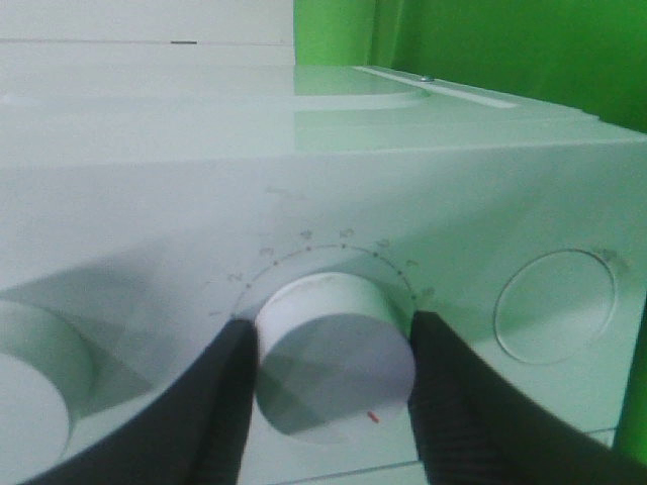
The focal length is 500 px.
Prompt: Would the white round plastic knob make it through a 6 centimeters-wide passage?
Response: Yes

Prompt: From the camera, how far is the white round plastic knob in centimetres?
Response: 10.6

